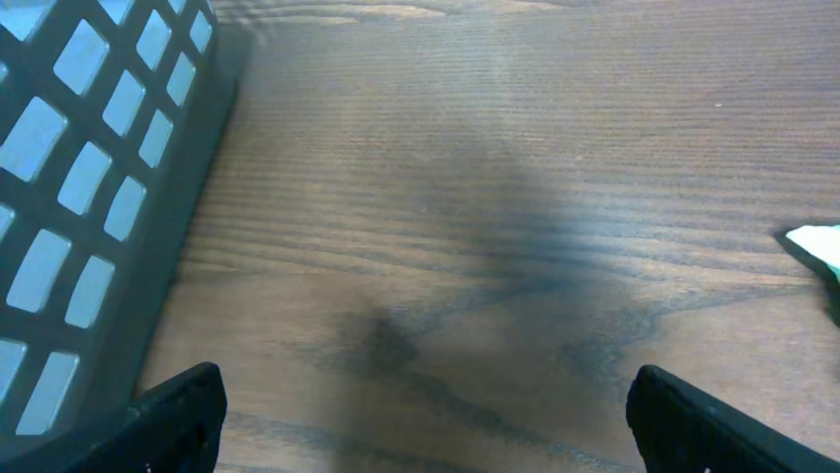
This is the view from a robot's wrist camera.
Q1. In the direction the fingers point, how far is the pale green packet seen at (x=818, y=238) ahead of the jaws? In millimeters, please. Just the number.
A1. 87

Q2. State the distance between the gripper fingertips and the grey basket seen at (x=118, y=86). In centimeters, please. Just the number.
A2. 16.3

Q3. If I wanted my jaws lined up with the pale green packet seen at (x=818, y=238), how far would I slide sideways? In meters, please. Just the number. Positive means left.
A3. -0.165

